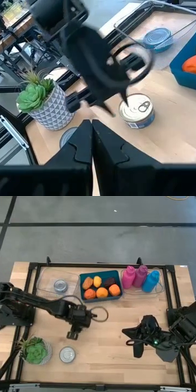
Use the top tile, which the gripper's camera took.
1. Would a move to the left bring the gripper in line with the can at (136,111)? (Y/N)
N.
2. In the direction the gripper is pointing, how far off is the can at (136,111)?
Close to 0.298 m.
